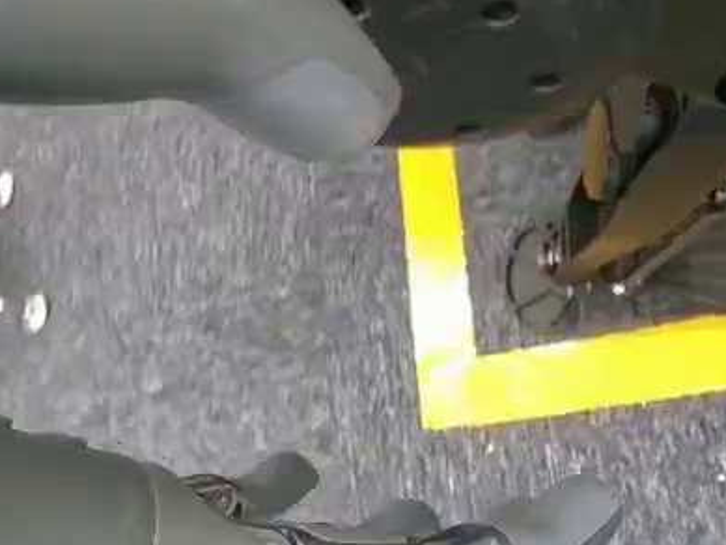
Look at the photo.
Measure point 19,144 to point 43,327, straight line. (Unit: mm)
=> 280
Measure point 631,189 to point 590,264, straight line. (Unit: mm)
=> 167
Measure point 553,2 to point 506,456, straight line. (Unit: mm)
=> 590
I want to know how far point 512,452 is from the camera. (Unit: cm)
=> 71.2
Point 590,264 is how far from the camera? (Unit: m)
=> 0.596
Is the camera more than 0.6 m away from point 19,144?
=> Yes
